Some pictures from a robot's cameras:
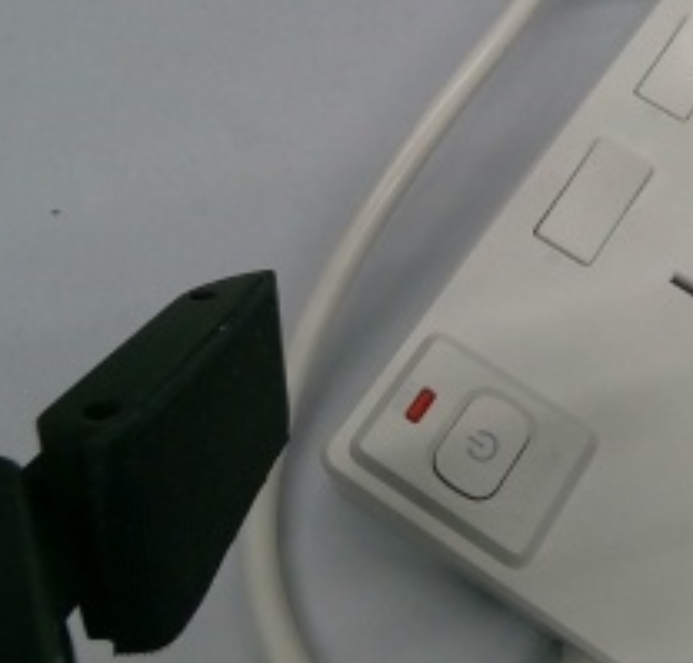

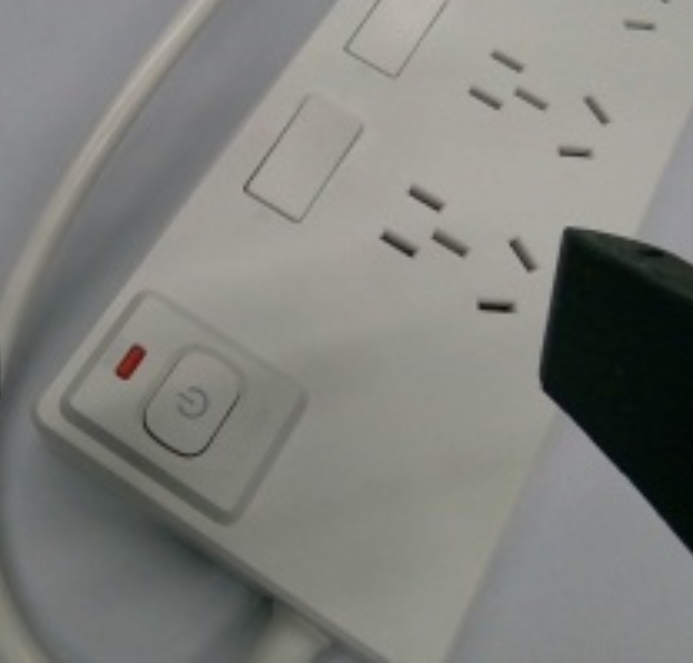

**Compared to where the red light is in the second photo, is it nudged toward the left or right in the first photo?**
Right

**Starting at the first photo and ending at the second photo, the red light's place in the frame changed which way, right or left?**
Left

